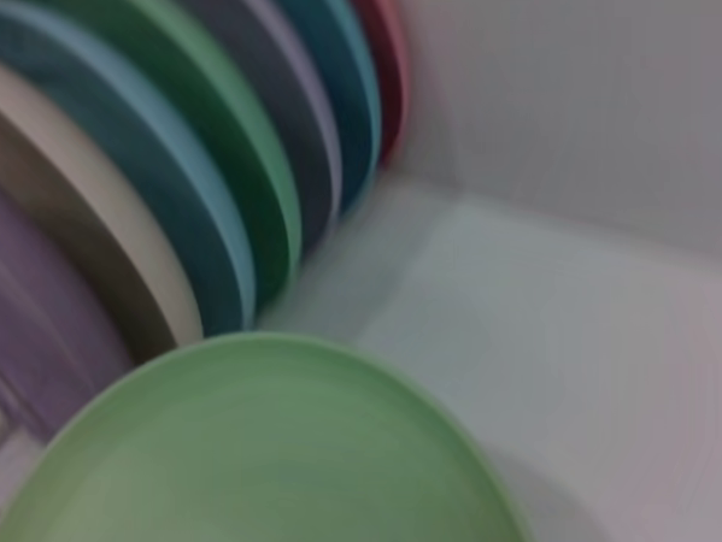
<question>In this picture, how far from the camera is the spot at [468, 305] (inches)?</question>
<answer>16.1 inches</answer>
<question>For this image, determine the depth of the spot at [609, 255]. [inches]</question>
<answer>16.5 inches</answer>
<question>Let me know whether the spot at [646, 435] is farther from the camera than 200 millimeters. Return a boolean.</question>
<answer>true</answer>
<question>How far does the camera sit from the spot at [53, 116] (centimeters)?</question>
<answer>26.7 centimeters</answer>
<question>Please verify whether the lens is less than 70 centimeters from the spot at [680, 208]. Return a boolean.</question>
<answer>true</answer>
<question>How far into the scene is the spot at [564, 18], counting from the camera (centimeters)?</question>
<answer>32.6 centimeters</answer>
